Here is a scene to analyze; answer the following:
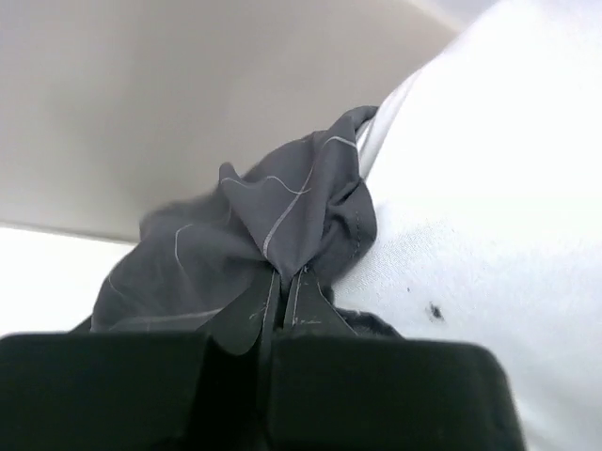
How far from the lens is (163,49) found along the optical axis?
14.50 inches

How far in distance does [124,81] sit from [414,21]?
0.32m

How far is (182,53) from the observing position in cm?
37.5

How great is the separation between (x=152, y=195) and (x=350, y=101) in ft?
1.06

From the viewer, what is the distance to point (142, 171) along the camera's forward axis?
51.3 cm

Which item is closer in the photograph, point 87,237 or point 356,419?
point 356,419

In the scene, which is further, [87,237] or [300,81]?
[87,237]

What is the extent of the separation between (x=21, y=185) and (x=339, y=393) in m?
0.62

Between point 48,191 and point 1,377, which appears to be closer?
point 1,377

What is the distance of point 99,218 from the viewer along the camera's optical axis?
59.0 cm

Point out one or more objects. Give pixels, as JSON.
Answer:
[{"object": "pillow", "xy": [489, 187]}]

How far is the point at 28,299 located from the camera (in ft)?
1.77

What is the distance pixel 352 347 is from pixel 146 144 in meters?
0.50

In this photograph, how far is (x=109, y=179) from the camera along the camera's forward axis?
0.52 metres

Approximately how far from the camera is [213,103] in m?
0.43

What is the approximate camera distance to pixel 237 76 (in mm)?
407

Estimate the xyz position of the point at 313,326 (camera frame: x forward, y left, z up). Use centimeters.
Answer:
(8.2, -0.3, -2.2)

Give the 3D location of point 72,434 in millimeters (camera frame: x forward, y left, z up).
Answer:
(29, 18, -16)
